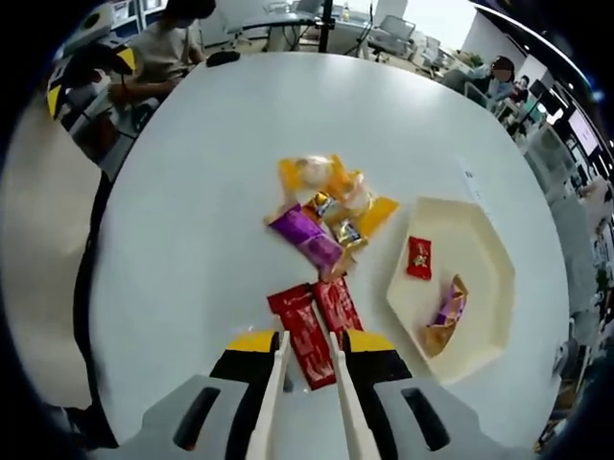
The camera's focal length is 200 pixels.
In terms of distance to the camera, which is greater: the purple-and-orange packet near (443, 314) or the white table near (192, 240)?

The white table

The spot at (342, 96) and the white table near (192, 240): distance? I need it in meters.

Around 0.345m

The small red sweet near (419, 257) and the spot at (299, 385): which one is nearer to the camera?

The spot at (299, 385)

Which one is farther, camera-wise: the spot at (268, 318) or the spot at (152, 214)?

The spot at (152, 214)

